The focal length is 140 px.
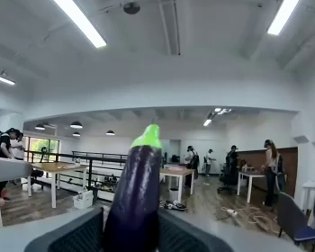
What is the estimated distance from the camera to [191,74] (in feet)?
10.05

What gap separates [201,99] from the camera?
9.486 feet

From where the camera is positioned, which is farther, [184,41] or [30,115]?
[30,115]

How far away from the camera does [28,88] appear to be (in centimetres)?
381.7

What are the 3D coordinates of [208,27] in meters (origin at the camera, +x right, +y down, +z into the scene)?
(1.070, -1.973, 2.457)

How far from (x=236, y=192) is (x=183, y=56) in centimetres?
450.0

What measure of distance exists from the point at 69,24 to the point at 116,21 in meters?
1.03

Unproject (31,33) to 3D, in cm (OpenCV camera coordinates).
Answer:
(-283.5, -236.5, 212.2)

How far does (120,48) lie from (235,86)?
2.84m

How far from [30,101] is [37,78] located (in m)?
0.94

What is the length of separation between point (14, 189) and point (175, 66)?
5128mm

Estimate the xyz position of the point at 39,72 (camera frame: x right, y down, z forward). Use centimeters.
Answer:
(-400.7, -203.8, 356.2)

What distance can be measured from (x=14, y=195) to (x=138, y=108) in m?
3.62

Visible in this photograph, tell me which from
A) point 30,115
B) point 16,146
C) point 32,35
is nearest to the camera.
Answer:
point 32,35

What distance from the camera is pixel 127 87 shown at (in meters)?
3.23

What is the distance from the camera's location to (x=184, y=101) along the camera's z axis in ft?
9.63

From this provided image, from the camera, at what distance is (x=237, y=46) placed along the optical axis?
9.299ft

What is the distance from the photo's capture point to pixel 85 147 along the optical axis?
593.1 cm

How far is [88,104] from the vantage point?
3.30m

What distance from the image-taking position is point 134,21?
2438 millimetres

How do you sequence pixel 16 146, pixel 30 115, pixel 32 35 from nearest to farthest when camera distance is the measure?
1. pixel 32 35
2. pixel 16 146
3. pixel 30 115

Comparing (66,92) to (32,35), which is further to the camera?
(66,92)
